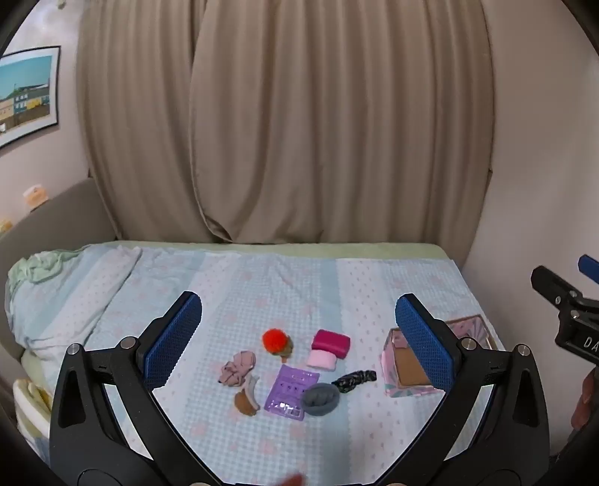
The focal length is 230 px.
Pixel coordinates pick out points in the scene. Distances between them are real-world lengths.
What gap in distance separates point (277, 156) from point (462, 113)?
2.590 ft

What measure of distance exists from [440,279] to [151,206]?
1.40 m

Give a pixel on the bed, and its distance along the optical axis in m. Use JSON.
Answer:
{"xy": [299, 276], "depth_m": 0.940}

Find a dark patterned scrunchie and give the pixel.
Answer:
[354, 380]

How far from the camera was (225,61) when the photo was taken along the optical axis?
0.67 meters

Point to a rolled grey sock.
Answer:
[320,399]

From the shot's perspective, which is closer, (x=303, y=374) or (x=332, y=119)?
(x=303, y=374)

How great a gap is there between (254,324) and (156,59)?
1182 millimetres

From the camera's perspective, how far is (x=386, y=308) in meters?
0.78

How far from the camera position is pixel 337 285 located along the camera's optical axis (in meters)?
0.90

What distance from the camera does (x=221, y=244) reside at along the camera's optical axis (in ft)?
3.53

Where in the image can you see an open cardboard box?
(411, 368)

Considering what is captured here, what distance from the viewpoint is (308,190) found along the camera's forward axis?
918mm

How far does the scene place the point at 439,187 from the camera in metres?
0.90

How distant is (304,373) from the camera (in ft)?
1.89

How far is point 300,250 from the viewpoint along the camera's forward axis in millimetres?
1037

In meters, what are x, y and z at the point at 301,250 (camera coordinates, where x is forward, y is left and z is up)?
(1.037, -0.009, -0.077)

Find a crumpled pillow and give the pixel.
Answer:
[60,283]

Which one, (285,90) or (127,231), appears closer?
(285,90)

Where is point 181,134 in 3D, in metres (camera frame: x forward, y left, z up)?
(0.839, 0.510, 0.430)

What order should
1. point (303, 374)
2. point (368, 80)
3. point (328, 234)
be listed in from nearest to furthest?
1. point (303, 374)
2. point (368, 80)
3. point (328, 234)

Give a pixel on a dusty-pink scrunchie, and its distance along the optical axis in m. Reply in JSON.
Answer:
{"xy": [238, 368], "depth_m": 0.581}

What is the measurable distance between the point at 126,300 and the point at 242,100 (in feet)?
3.15
